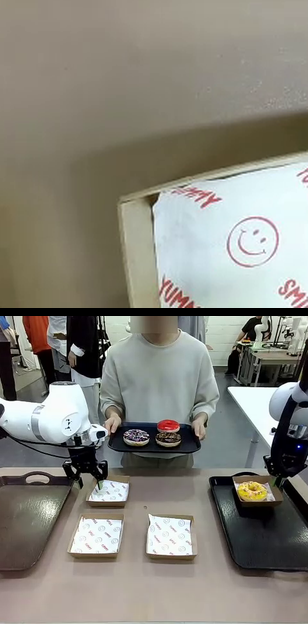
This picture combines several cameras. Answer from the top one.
Can you estimate how far pixel (209, 303) is from pixel (87, 95) (m)?
0.080 m
What's the distance between pixel (72, 258) and pixel (269, 215) (m)?
0.066 m
distance camera pixel (178, 86)
[m]
0.153 m
